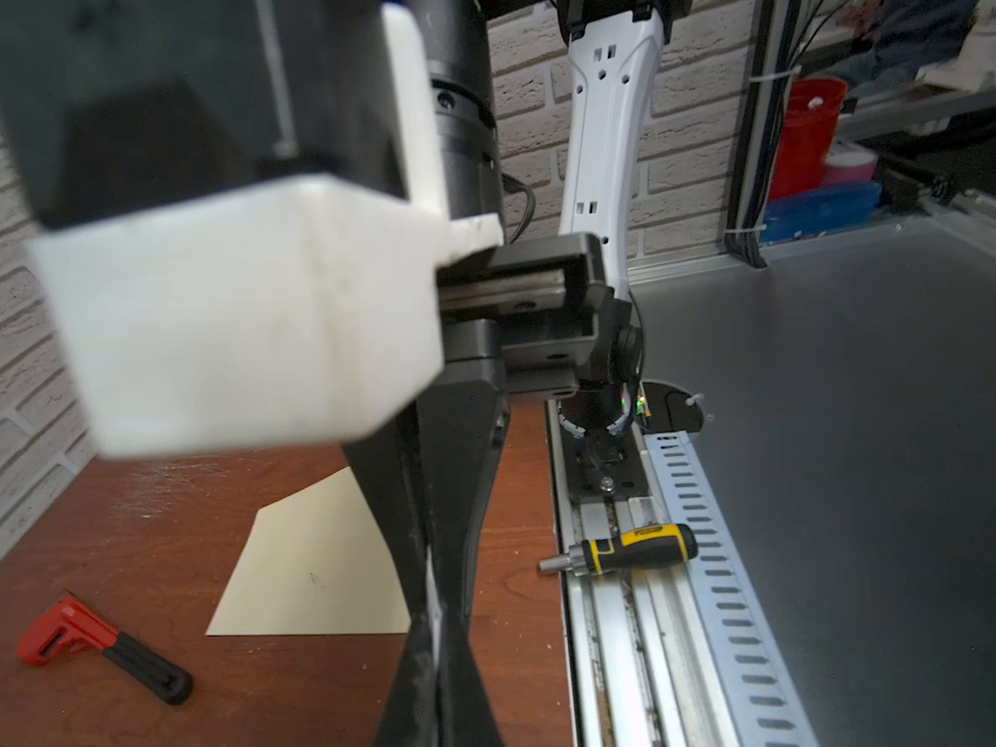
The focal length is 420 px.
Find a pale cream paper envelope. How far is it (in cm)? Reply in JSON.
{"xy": [312, 582], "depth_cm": 40.7}
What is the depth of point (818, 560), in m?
0.313
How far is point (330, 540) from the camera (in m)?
0.437
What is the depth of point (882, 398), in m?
0.393
